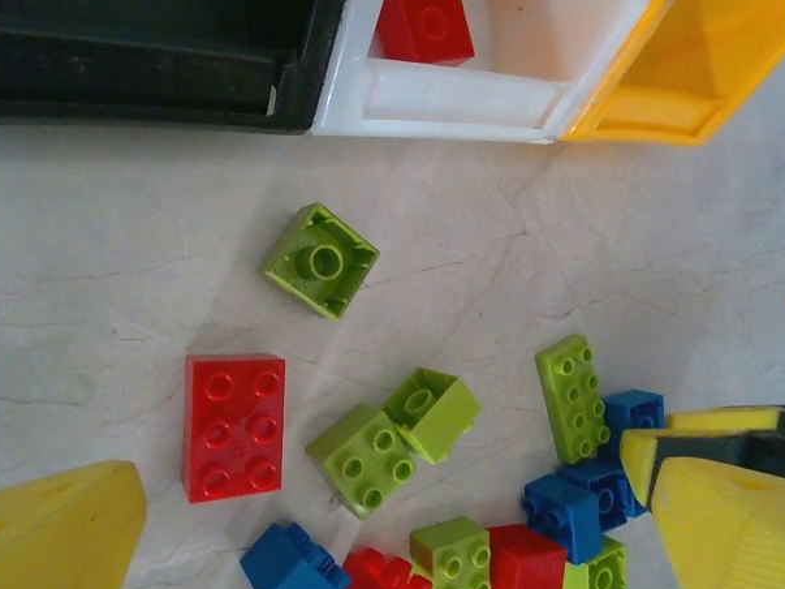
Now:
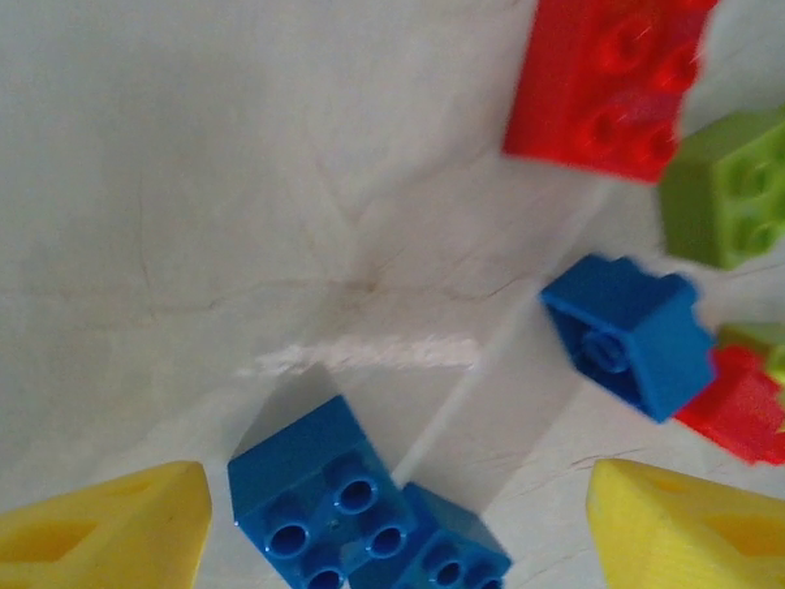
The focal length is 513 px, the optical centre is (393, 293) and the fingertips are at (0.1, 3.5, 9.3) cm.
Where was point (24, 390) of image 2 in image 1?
out of view
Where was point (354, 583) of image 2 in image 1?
out of view
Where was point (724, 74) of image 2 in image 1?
[345, 384]
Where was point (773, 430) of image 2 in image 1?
out of view
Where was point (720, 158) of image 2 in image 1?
[326, 458]
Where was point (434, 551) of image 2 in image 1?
out of view
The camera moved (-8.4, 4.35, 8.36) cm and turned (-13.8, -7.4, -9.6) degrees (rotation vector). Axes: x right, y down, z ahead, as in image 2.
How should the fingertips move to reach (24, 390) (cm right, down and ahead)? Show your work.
In image 1: out of view, so can't triangulate
Estimated depth ≈ 9.8 cm
Right of the camera ≈ -7.2 cm
Down from the camera ≈ 1.9 cm
From the fingertips = (right, down, depth) - fingertips = (-7.2, 1.9, 9.8) - (0.1, 3.5, 9.3) = (-7.3, -1.6, 0.5) cm
Is that point where the fingertips would close? no
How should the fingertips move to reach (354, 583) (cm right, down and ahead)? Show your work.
In image 1: out of view, so can't triangulate
Estimated depth ≈ 13.3 cm
Right of the camera = (x - centre x) * depth / focal length = (354 - 393) * 13.3 / 513 = -1.0 cm
Down from the camera = (y - centre y) * depth / focal length = (583 - 293) * 13.3 / 513 = 7.5 cm
From the fingertips = (right, down, depth) - fingertips = (-1.0, 7.5, 13.3) - (0.1, 3.5, 9.3) = (-1.1, 4.0, 4.0) cm
Is that point where the fingertips would close? no
